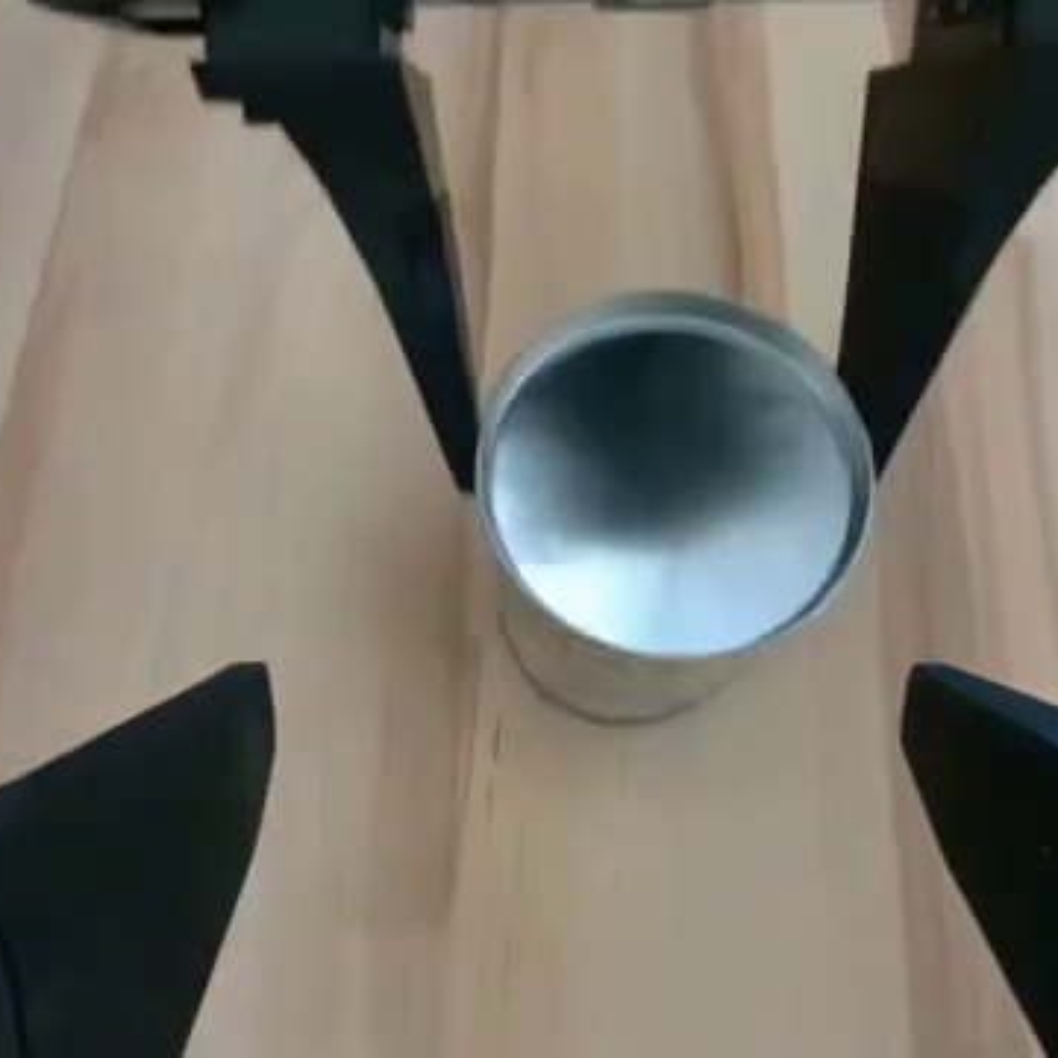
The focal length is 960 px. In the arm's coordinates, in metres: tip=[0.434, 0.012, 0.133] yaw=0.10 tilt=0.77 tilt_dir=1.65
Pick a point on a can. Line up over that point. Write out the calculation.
Can: at (674, 504)
Going straight down, the gripper lands at: (544, 838)
Offset right in the picture ≈ 0.017 m
Offset up in the picture ≈ 0.043 m
Picture right, in the arm's axes = (cos(yaw), sin(yaw)) = (cos(0.10), sin(0.10)) = (0.995, 0.100)
Picture up, in the arm's axes = (-sin(yaw), cos(yaw)) = (-0.100, 0.995)
Move = offset right × picture right + offset up × picture up = 0.017 × (0.995, 0.100) + 0.043 × (-0.100, 0.995) = (0.013, 0.044) m
New position = tip + move = (0.434, 0.012) + (0.013, 0.044) = (0.447, 0.056) m
Length of the move = √(0.013² + 0.044²) = 0.046 m
Lined up already (within 0.02 m)? 0.046 ≥ 0.02, so no
